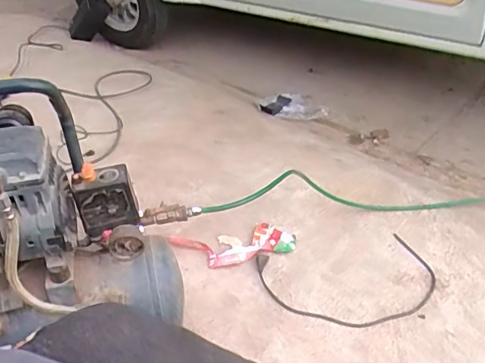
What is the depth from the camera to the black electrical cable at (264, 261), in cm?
105.8
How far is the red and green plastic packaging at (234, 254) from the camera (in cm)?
111.9
